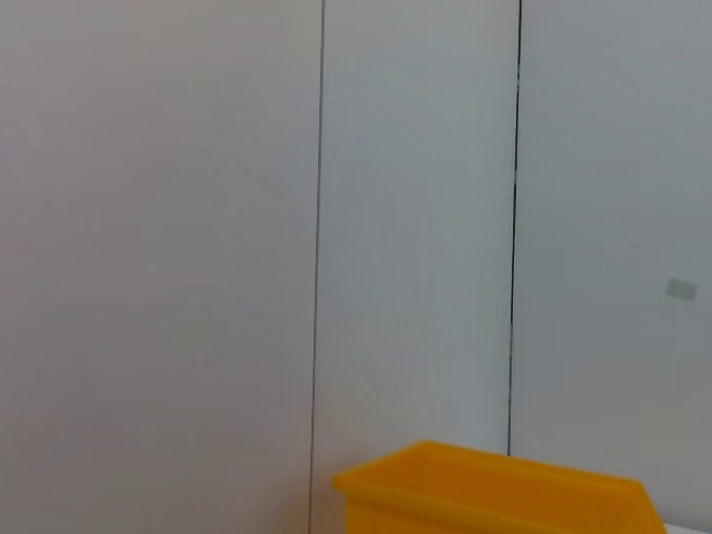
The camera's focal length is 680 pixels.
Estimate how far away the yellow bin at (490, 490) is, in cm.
49.3
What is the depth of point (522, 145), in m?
0.881
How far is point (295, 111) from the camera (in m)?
0.535
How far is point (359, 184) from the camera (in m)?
0.608
